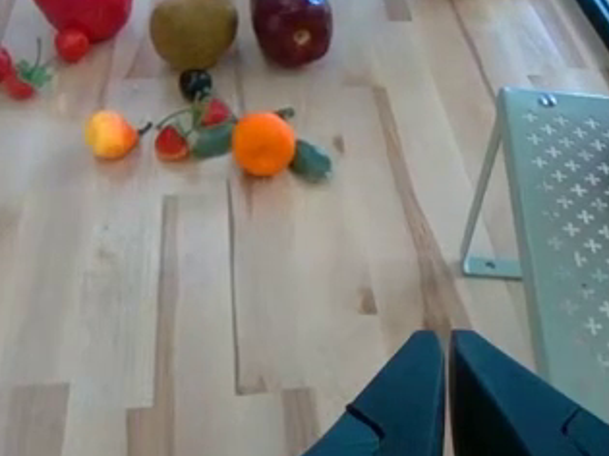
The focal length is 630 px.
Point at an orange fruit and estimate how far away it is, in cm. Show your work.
Location: (261, 138)
Edge pixels: (263, 113), (263, 176)
Size in the image = 176 − 113 = 63 px
True size ≈ 4.3 cm
Depth = focal length × true size / size in the image = 630 × 4.3 / 63 = 43.0 cm
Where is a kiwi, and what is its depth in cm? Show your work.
Location: (194, 22)
Edge pixels: (149, 27), (236, 27)
Size in the image = 236 − 149 = 87 px
True size ≈ 6.5 cm
Depth = focal length × true size / size in the image = 630 × 6.5 / 87 = 47.1 cm
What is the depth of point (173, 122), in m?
0.468
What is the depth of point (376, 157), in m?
0.472
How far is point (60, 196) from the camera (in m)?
0.416
